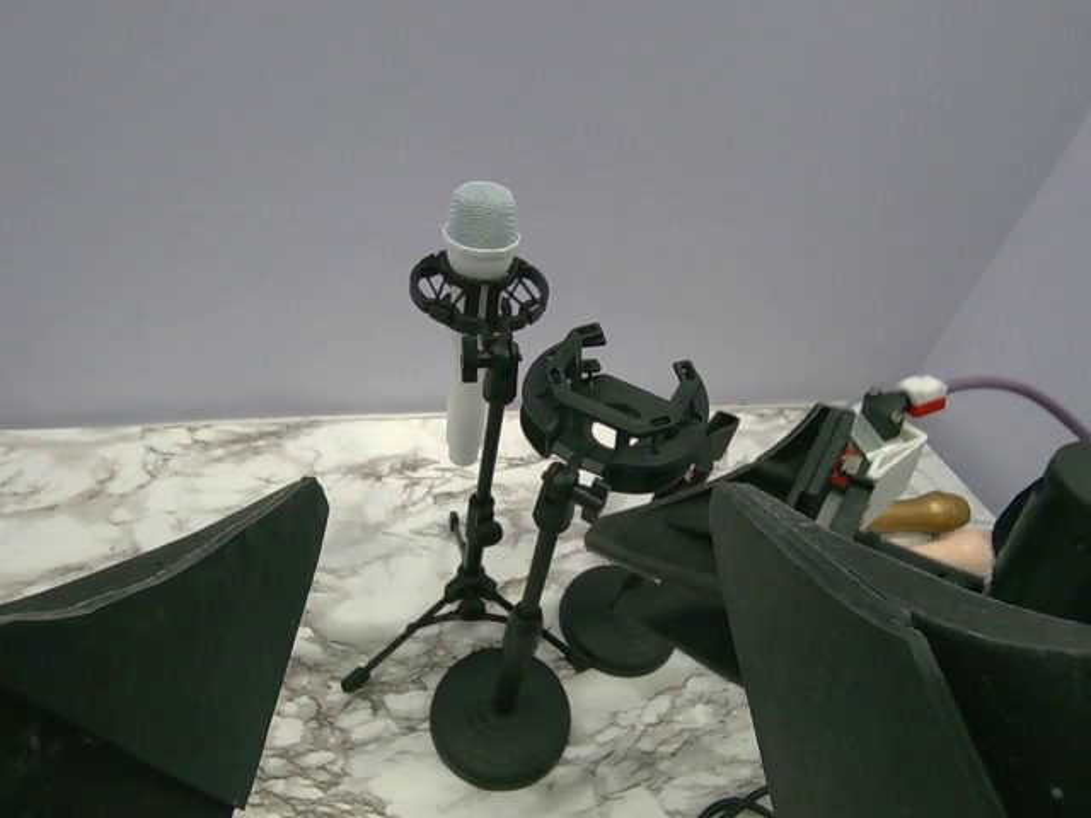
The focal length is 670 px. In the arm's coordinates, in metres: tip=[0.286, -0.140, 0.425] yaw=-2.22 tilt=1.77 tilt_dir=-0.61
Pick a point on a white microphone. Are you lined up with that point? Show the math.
White microphone: at (483, 225)
Where the gripper would land, going straight down: below the image
Offset right in the image ~ -0.023 m
Offset up in the image ~ 0.292 m
Image right, in the arm's axes = (cos(yaw), sin(yaw)) = (cos(-2.22), sin(-2.22)) = (-0.605, -0.797)
Image up, in the arm's axes = (-sin(yaw), cos(yaw)) = (0.797, -0.605)
Move = offset right * image right + offset up * image up = -0.023 * (-0.605, -0.797) + 0.292 * (0.797, -0.605) = (0.247, -0.158) m
New position = tip + move = (0.286, -0.140) + (0.247, -0.158) = (0.533, -0.298) m
Length of the move = sqrt(0.247**2 + (-0.158)**2) = 0.293 m
Lined up (within 0.02 m)? 0.293 >= 0.02, so no
